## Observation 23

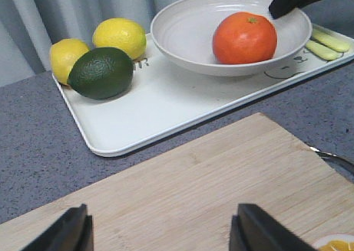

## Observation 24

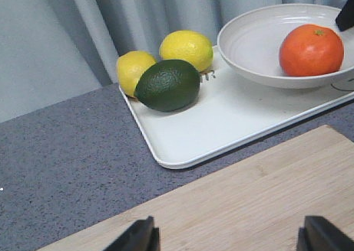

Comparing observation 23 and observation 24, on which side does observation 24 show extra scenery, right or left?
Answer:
left
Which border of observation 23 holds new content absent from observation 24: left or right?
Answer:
right
